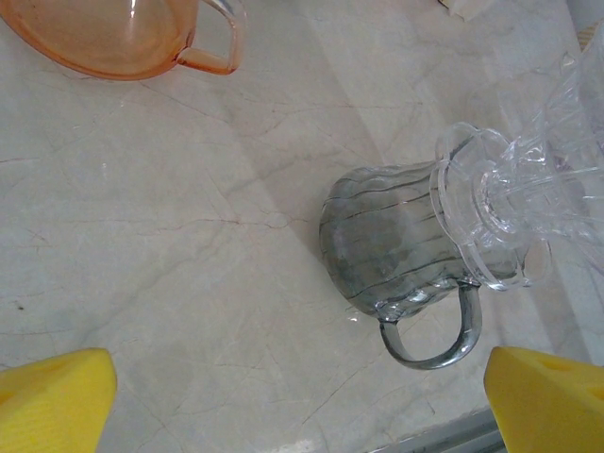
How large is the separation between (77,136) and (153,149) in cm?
3.8

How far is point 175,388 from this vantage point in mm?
187

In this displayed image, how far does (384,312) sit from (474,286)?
6.1 cm

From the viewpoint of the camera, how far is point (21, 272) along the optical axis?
0.543 feet

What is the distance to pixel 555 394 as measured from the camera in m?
0.069

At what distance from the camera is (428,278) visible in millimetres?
204

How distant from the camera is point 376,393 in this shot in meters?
0.250

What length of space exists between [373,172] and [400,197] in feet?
0.133

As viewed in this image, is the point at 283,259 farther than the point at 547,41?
No

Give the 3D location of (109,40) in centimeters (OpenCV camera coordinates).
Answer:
(-10.6, -10.7, 20.8)

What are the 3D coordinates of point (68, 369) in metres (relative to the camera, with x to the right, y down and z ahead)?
(-0.048, 0.030, 0.076)

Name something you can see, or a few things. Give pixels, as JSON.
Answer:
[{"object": "grey glass carafe", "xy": [392, 245]}]

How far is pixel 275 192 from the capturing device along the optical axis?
0.247 meters

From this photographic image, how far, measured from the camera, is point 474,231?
18.0cm

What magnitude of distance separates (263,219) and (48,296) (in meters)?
0.122

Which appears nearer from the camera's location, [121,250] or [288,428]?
[121,250]

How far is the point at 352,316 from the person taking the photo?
10.04 inches

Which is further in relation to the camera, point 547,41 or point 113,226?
point 547,41
